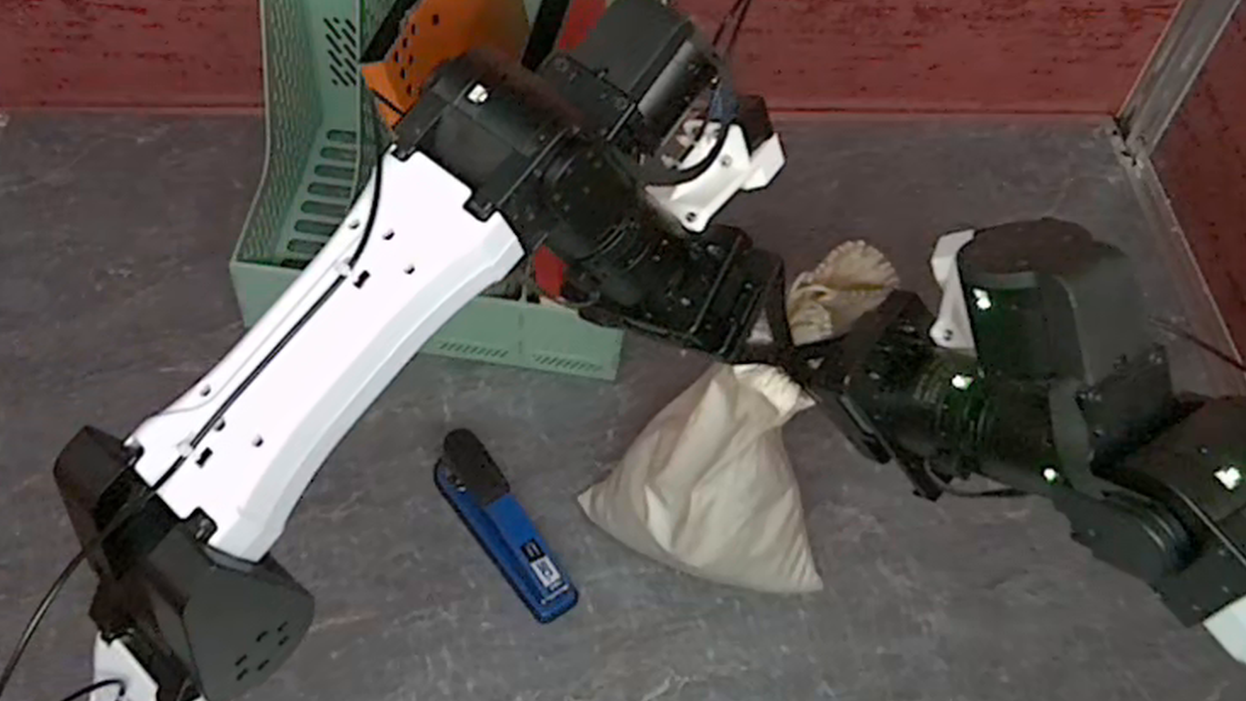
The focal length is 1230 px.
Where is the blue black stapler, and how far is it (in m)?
(509, 531), 0.913 m
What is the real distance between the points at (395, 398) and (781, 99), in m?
0.511
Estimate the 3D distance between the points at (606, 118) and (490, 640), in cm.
48.3
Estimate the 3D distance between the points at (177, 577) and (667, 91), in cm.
31.3
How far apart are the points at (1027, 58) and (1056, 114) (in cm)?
7.9
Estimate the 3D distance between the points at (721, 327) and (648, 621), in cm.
35.9
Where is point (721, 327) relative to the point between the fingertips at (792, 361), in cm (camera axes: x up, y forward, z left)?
2.6, -8.2, 5.7
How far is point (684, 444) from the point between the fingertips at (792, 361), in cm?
10.8
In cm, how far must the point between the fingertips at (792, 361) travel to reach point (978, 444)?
15.8
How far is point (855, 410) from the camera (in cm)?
62.3
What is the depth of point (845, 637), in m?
0.905
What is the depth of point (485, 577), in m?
0.935
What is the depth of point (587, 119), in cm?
53.2
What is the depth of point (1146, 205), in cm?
123.1
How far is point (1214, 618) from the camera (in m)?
0.485
